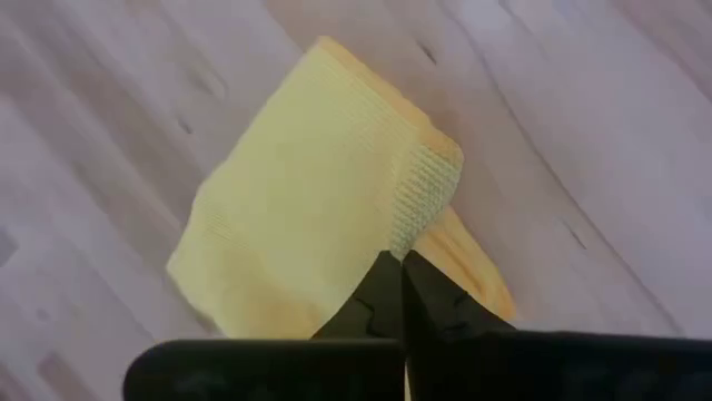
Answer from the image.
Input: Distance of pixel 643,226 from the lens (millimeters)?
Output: 159 millimeters.
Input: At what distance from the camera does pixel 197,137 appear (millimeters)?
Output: 208 millimeters.
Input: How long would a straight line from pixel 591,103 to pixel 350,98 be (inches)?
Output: 4.0 inches.
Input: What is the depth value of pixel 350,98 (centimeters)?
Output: 15.3 centimeters.
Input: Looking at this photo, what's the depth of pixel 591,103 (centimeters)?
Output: 15.3 centimeters.
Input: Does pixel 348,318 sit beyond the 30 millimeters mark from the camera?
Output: Yes.
